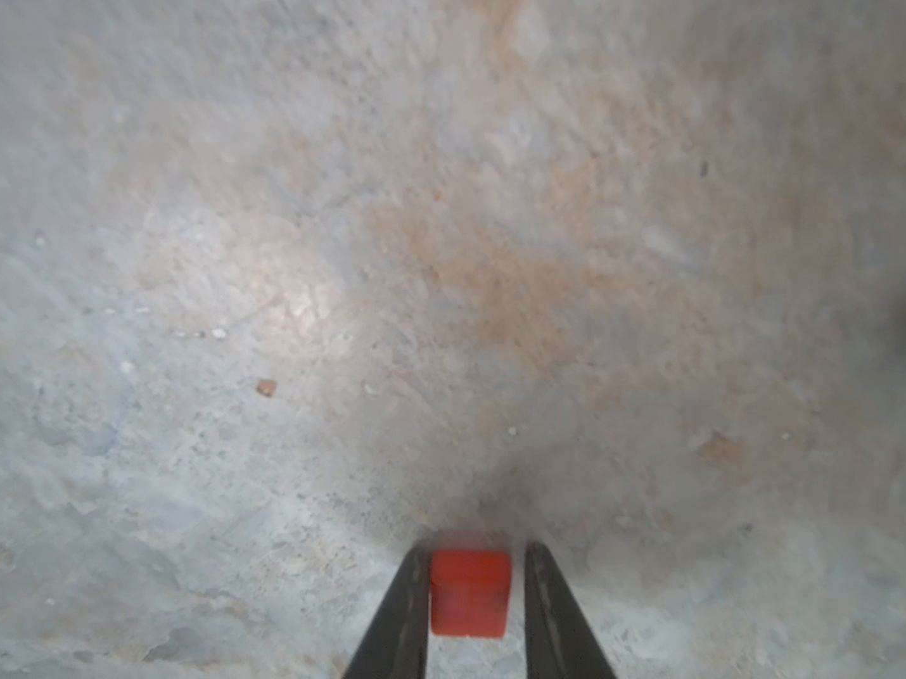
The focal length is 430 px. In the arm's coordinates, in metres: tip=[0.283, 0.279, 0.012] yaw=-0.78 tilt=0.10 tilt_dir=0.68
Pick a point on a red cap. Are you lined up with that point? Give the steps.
Red cap: pixel (468, 591)
Spot straight below the gripper: (478, 565)
Error right in the image ≈ -0.002 m
Error up in the image ≈ 0.001 m
Image right, in the arm's axes = (cos(yaw), sin(yaw)) = (cos(-0.78), sin(-0.78)) = (0.711, -0.703)
Image up, in the arm's axes = (-sin(yaw), cos(yaw)) = (0.703, 0.711)
Move = error right × image right + error up × image up = -0.002 × (0.711, -0.703) + 0.001 × (0.703, 0.711) = (-0.001, 0.002) m
Target = tip + move = (0.283, 0.279) + (-0.001, 0.002) = (0.282, 0.281) m
Distance to move = √((-0.001)² + 0.002²) = 0.002 m
Lined up (within 0.02 m)? 0.002 < 0.02, so yes
